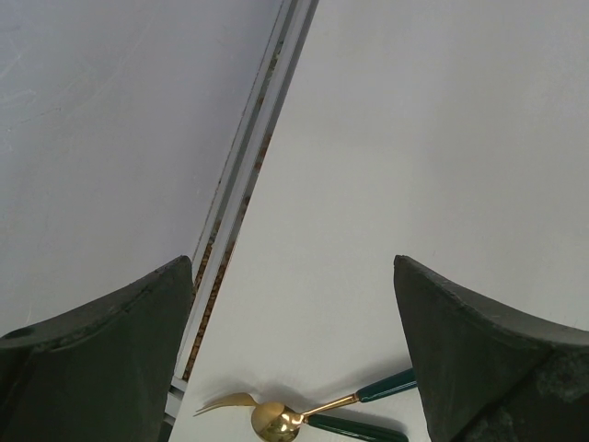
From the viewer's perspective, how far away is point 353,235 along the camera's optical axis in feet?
1.09

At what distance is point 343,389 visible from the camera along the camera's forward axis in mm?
317

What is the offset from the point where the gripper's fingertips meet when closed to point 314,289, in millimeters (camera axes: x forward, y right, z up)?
(186, 18, -45)

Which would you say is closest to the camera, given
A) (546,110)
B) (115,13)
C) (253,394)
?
(115,13)

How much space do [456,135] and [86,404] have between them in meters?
0.32

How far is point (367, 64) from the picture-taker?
1.138 ft

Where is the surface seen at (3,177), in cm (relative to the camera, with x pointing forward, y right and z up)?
(21.4, -17.7, 2.7)

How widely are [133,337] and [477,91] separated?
0.33m

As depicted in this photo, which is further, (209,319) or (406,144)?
(209,319)

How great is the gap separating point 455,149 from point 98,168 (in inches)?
11.60

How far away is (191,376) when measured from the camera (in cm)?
36.1

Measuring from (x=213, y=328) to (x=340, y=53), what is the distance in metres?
0.30

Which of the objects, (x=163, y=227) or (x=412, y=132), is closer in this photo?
(x=412, y=132)

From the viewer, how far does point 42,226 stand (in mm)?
247

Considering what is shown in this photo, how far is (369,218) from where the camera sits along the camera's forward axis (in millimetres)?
328

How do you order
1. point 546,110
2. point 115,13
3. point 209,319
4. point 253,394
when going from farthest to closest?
1. point 209,319
2. point 253,394
3. point 546,110
4. point 115,13

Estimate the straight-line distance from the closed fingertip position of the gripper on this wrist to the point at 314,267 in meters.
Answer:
0.19

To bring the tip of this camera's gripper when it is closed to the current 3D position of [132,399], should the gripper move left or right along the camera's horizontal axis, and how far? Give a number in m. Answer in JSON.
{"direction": "left", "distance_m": 0.042}

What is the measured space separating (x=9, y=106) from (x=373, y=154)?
27.0 cm

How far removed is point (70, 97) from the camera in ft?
0.77

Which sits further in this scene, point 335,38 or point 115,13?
point 335,38

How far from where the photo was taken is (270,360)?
0.34 meters

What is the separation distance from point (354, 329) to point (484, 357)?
0.823 feet

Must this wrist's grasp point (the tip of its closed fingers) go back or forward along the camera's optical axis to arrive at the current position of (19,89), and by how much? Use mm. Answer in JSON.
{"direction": "forward", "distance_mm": 58}

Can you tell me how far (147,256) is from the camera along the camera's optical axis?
0.36 m

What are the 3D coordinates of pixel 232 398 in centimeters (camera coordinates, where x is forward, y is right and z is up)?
(34.2, -6.2, -17.0)

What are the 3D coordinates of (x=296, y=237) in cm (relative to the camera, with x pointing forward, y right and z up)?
(34.7, 0.0, -1.5)
